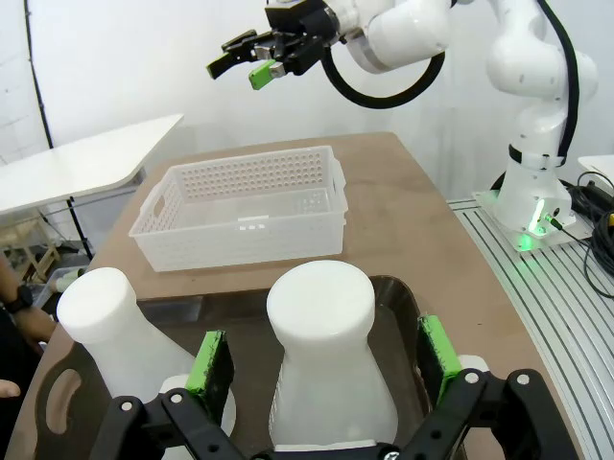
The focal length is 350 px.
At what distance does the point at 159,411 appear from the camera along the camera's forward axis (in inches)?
3.89

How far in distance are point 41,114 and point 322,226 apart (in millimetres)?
1565

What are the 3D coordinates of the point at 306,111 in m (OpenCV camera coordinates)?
(-0.002, -0.474, 1.281)

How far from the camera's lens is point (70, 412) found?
276mm

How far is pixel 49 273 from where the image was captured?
1.744m

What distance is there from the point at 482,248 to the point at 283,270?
0.431 m

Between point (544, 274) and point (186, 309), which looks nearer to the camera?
point (186, 309)

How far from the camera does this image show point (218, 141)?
133.8 cm

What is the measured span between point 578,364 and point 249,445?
1.651ft

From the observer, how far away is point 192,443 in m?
0.080

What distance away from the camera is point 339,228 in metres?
0.430

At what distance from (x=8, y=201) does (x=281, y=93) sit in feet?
3.411

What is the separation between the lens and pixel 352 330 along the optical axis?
13.2cm

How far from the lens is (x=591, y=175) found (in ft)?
2.442

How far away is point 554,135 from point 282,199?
0.538 metres

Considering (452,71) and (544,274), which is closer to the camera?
(544,274)

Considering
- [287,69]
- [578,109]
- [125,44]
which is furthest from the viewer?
[125,44]

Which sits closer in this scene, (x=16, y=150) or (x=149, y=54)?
(x=149, y=54)

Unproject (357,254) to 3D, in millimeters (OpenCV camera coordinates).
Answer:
(66, 26, 454)

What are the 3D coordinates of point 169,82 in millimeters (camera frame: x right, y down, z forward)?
(-532, -587, 1185)

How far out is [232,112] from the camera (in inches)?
50.05

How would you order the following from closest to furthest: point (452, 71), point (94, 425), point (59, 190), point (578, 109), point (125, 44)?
point (94, 425) → point (578, 109) → point (59, 190) → point (125, 44) → point (452, 71)

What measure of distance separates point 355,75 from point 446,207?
2.906 feet
